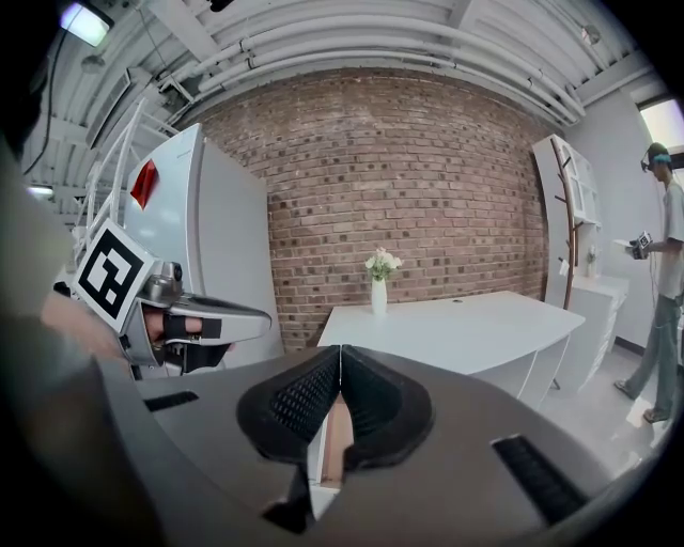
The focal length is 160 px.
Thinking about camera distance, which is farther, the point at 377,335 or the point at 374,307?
the point at 374,307

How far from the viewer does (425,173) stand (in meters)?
0.819

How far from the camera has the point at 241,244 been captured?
606 millimetres

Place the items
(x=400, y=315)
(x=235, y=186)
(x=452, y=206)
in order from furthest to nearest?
(x=452, y=206), (x=400, y=315), (x=235, y=186)

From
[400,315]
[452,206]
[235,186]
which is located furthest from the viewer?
[452,206]

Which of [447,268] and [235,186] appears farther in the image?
[447,268]

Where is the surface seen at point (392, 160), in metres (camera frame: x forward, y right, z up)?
(0.824, 0.293, 0.659)

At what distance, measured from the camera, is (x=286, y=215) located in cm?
90.6

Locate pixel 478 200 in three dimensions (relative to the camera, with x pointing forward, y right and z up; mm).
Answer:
(811, 867, 463)

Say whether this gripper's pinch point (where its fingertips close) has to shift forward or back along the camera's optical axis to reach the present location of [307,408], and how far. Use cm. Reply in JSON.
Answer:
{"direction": "back", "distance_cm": 4.1}

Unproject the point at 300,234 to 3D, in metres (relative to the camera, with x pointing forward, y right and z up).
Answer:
(0.914, -0.245, 0.221)

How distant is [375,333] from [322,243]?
56.8 centimetres

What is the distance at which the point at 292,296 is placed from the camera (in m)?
0.963

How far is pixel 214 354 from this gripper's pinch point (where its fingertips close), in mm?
169

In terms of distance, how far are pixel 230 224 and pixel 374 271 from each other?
24.47 inches

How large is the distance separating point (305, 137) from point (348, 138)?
0.280m

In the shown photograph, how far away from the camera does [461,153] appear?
778 mm

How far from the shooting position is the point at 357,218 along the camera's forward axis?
882 millimetres

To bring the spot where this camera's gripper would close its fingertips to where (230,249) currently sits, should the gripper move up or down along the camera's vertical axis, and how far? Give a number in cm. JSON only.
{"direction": "up", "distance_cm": 13.9}

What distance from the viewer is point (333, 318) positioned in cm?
77.0

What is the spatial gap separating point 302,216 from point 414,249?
2.196ft

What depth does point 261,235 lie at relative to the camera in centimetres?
78.7

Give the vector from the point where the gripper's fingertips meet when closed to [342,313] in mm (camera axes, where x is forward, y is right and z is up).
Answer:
(732, 4, -165)

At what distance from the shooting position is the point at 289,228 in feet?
2.999

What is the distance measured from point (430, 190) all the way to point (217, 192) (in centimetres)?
104.4

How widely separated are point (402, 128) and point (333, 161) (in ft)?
1.642

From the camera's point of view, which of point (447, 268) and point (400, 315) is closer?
point (400, 315)
